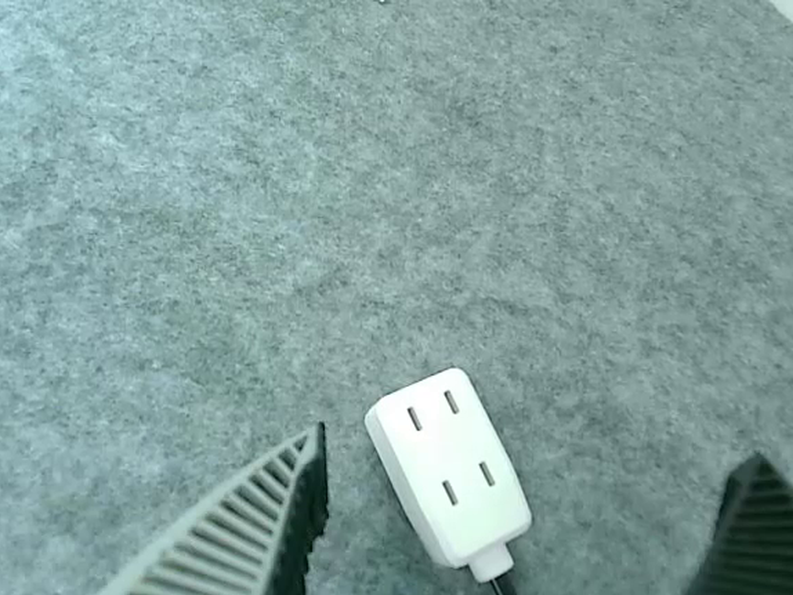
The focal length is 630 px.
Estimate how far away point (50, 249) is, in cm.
15.0
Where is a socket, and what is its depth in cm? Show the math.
Pixel: (448, 467)
Edge pixels: (408, 386), (500, 572)
Apparent span = √((500 − 408)² + (572 − 386)²) = 208 px
Actual span ≈ 4.6 cm
Depth = focal length × actual span / apparent span = 630 × 4.6 / 208 = 13.9 cm
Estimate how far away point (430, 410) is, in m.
0.141
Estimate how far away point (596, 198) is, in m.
0.189
